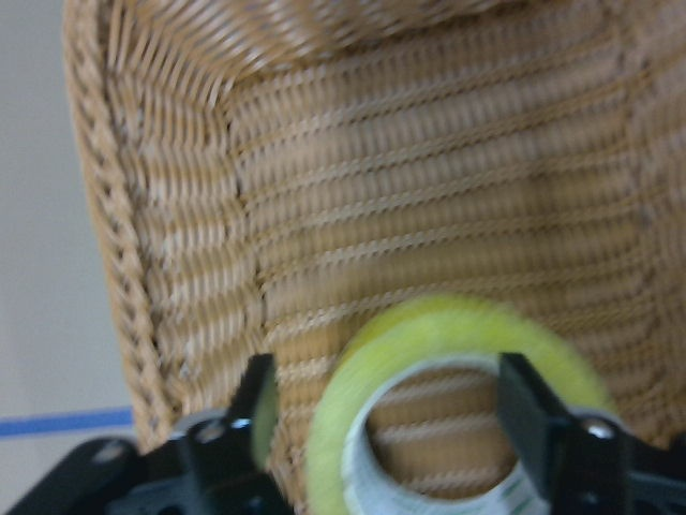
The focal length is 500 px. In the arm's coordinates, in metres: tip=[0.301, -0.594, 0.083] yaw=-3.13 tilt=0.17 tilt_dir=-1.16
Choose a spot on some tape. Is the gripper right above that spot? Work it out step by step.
Tape: pixel (429, 333)
Where the gripper would land: (388, 372)
Offset right in the picture ≈ 0.014 m
Offset up in the picture ≈ 0.013 m
Picture right, in the arm's axes = (cos(yaw), sin(yaw)) = (cos(-3.13), sin(-3.13)) = (-1.000, -0.012)
Picture up, in the arm's axes = (-sin(yaw), cos(yaw)) = (0.012, -1.000)
Move = offset right * picture right + offset up * picture up = 0.014 * (-1.000, -0.012) + 0.013 * (0.012, -1.000) = (-0.014, -0.013) m
Goal = tip + move = (0.301, -0.594) + (-0.014, -0.013) = (0.287, -0.607) m
Distance to move = sqrt((-0.014)^2 + (-0.013)^2) = 0.019 m
Lined up (within 0.02 m)? 0.019 < 0.02, so yes
